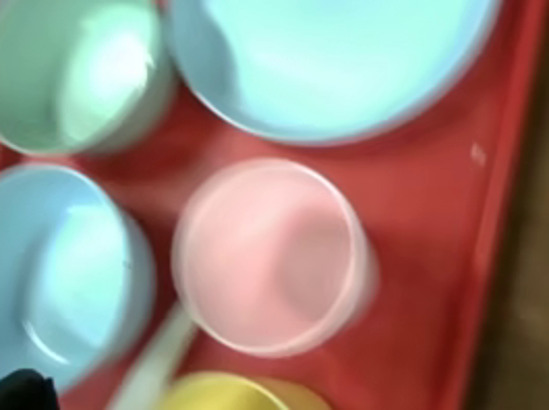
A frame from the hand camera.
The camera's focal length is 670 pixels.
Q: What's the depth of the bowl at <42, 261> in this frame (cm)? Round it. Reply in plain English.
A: It's roughly 39 cm from the lens.
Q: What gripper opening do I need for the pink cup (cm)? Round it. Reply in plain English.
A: Somewhere near 8 cm.
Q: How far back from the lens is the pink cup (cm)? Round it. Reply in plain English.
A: Looks like 27 cm.
